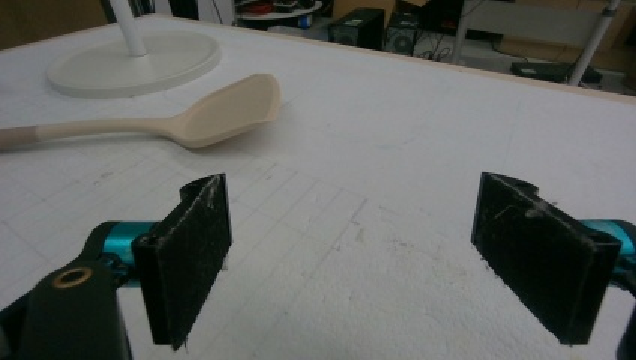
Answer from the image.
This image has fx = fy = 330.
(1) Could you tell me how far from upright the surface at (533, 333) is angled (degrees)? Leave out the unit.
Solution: 90
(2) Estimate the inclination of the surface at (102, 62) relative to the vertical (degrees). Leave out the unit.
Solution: 90
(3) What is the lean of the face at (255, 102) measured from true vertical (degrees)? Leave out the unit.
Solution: 70
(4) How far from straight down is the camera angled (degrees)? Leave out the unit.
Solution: 50
